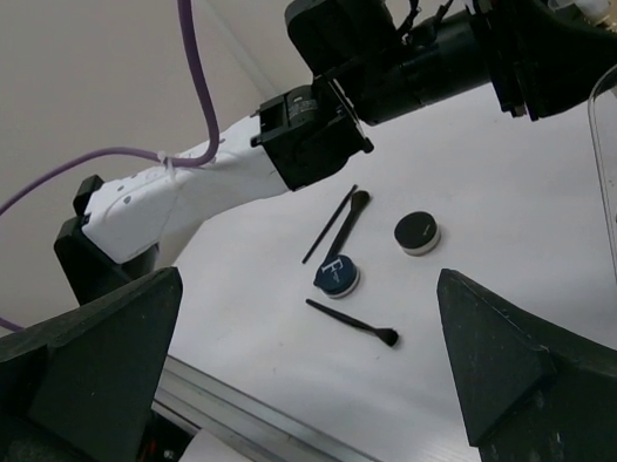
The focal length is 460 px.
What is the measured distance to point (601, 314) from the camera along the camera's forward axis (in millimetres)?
477

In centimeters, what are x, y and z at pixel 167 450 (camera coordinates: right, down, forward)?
(-19.7, 30.7, 65.2)

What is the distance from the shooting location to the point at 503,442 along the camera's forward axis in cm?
9.5

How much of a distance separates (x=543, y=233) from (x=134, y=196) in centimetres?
48.2

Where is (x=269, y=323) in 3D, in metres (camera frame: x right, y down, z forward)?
(-0.061, 0.144, 0.728)

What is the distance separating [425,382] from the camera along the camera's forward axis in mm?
535

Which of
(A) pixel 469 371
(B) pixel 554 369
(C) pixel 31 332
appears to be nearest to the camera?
(B) pixel 554 369

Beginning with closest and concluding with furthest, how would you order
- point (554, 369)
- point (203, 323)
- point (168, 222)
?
point (554, 369), point (168, 222), point (203, 323)

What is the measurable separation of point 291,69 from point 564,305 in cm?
84.9

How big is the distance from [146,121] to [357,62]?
30.05 inches

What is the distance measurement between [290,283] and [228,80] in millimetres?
612

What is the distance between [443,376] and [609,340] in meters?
0.18

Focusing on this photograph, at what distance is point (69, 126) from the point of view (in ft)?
2.85

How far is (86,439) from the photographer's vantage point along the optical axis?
9.5cm

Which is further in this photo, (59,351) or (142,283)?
(142,283)

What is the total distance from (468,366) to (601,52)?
0.27 m

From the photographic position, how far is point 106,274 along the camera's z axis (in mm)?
424

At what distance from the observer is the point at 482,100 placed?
798 millimetres

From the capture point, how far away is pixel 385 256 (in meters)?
0.69

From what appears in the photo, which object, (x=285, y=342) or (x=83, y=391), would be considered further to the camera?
(x=285, y=342)

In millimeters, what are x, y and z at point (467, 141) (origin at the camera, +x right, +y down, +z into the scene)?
(265, -150, 754)

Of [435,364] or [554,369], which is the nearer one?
[554,369]

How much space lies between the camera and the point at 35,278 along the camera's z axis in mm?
847
